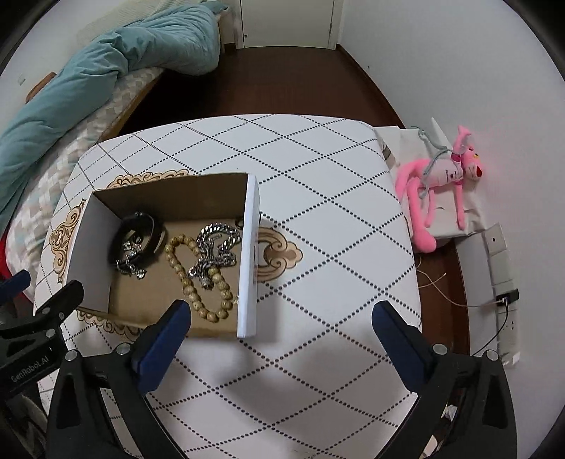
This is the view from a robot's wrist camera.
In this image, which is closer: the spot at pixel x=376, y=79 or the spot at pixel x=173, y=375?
spot at pixel x=173, y=375

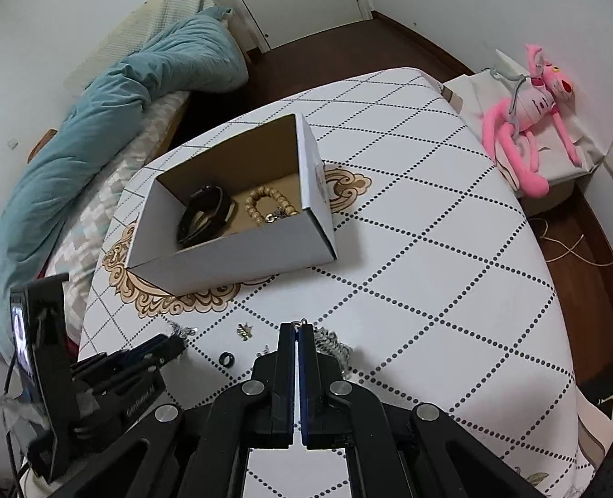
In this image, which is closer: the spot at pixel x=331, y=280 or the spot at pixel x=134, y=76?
spot at pixel x=331, y=280

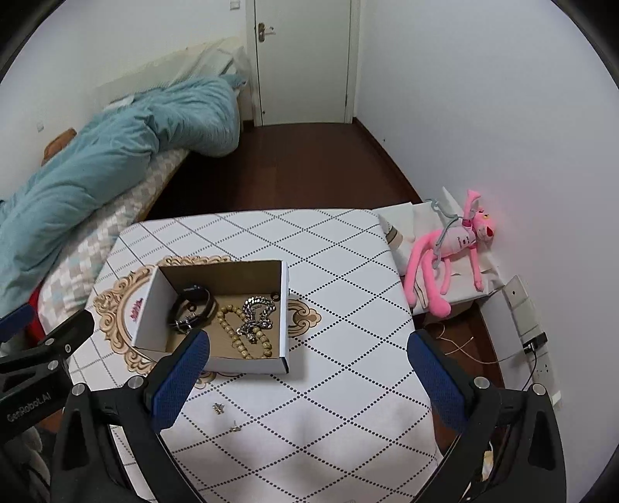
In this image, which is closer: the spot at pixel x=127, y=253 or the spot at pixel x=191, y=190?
spot at pixel x=127, y=253

